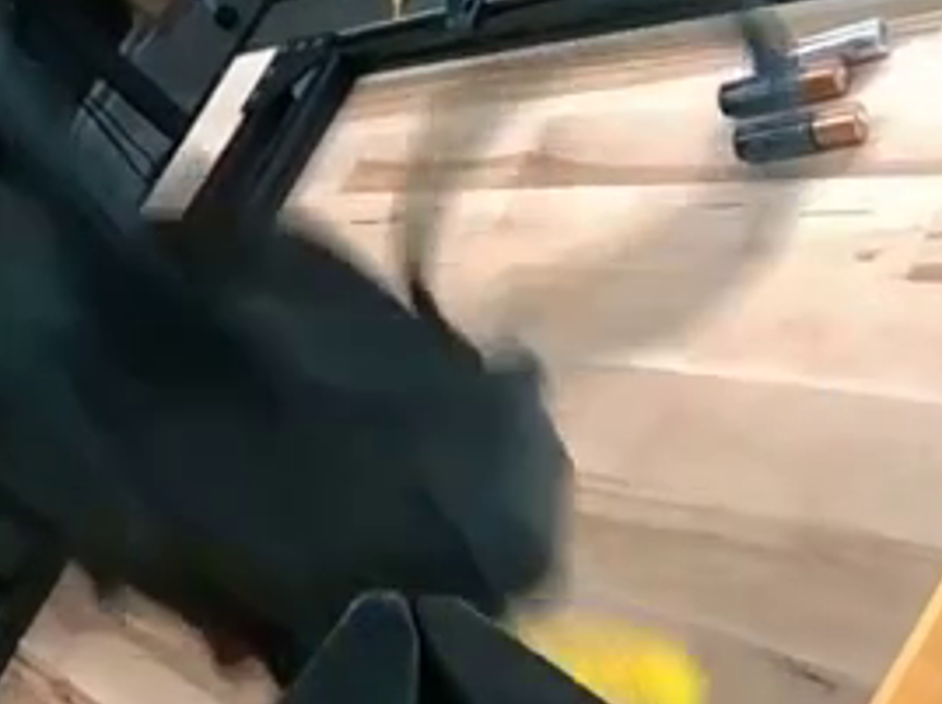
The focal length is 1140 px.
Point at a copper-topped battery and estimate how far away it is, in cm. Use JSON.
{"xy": [789, 134], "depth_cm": 43.6}
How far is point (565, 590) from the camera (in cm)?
40.8
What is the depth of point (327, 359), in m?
0.189
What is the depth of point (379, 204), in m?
0.631
